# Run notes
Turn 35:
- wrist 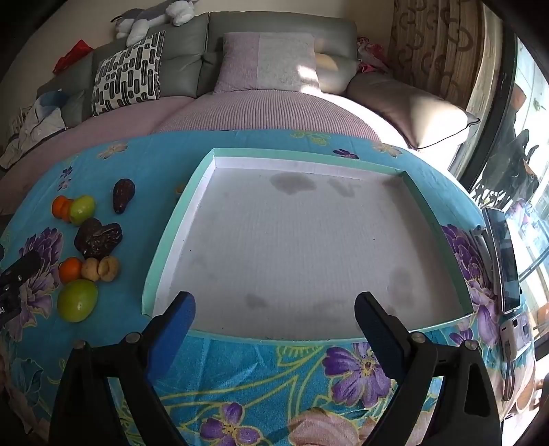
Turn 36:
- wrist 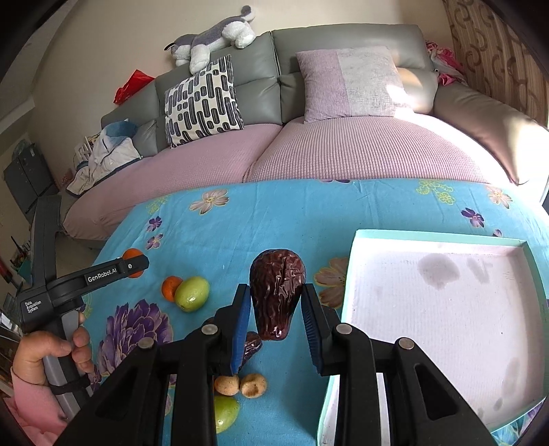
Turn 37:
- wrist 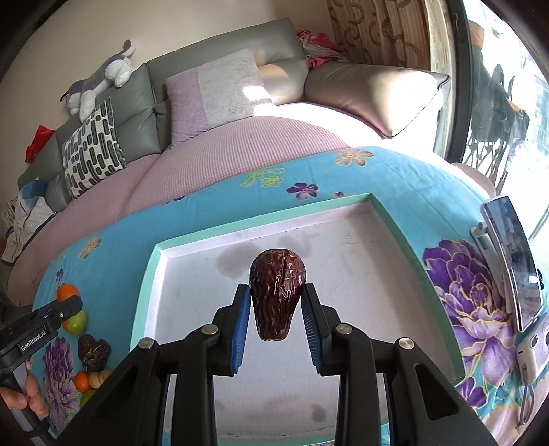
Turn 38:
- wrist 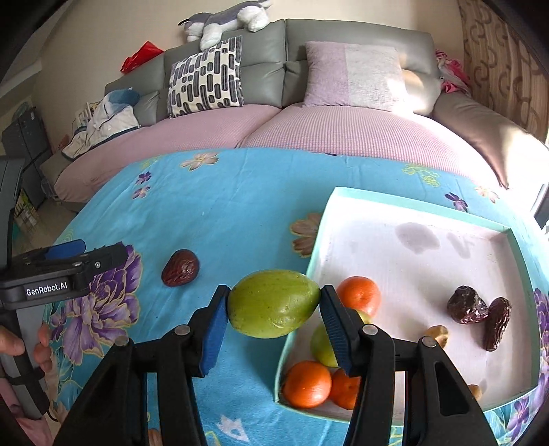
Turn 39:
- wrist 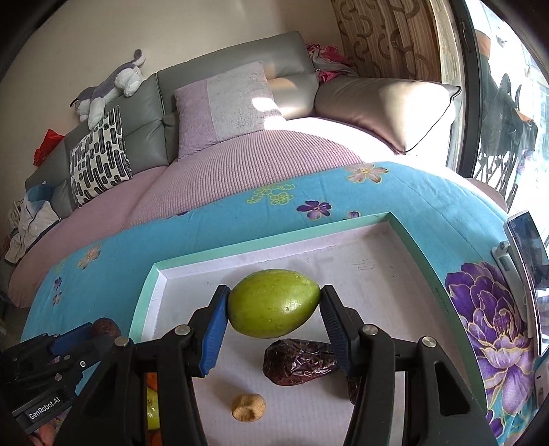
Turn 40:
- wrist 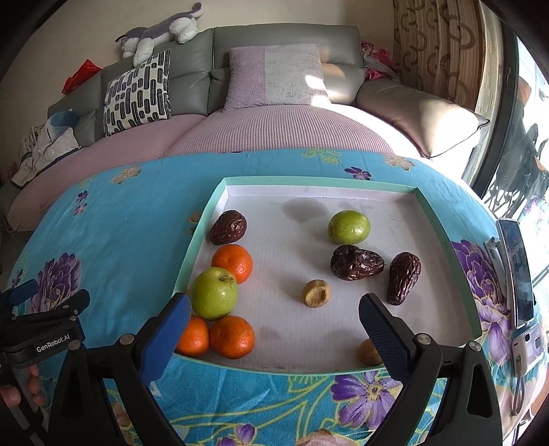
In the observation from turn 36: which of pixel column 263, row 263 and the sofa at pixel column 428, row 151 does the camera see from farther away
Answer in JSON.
{"estimate": "sofa at pixel column 428, row 151"}
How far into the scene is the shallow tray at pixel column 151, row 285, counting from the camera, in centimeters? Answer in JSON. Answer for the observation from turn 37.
{"estimate_cm": 22.6}
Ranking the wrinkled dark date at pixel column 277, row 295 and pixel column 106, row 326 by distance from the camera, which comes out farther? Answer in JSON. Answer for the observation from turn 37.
{"estimate": "pixel column 106, row 326"}
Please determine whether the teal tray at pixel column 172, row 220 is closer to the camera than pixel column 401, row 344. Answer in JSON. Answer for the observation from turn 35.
{"estimate": false}
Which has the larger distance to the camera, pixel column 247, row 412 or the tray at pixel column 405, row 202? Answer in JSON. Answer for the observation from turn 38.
{"estimate": "tray at pixel column 405, row 202"}
